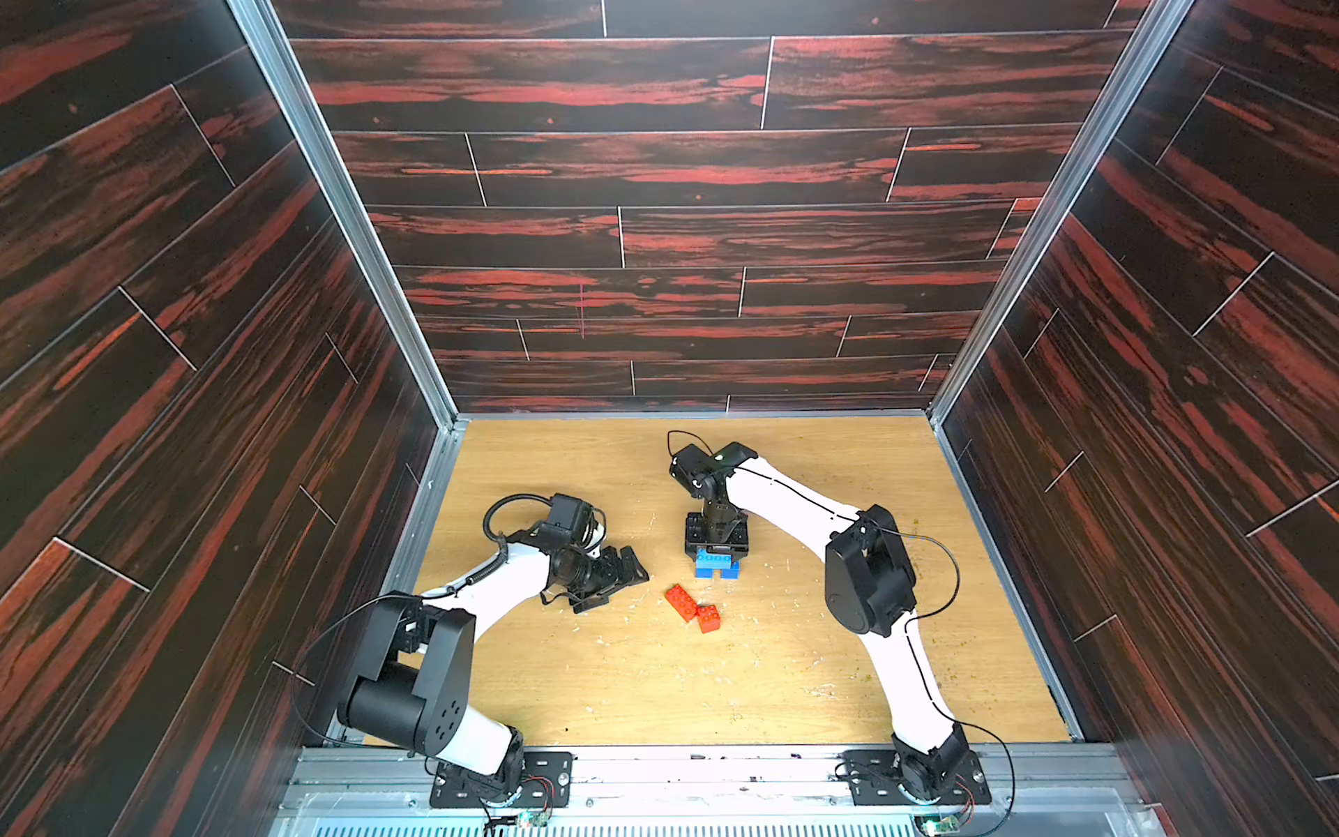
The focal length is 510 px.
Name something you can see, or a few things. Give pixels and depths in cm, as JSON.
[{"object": "red 2x4 brick", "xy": [684, 605], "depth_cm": 91.0}, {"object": "red 2x2 brick", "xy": [710, 619], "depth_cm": 87.4}, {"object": "aluminium front rail", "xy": [768, 790], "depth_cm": 74.8}]
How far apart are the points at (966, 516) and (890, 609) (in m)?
0.580
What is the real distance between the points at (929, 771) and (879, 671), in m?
0.151
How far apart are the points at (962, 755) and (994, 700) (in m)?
0.216
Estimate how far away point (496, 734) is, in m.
0.628
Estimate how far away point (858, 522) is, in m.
0.591
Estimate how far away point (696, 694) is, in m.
0.837
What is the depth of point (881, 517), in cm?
58.4
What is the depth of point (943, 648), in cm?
88.2
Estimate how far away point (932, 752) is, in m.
0.638
